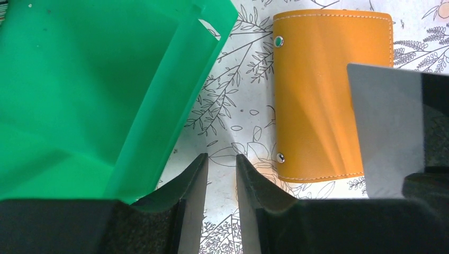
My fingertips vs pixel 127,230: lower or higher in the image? Higher
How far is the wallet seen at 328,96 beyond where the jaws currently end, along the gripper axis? 0.023 metres
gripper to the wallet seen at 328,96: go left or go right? Right
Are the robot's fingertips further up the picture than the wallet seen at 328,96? No
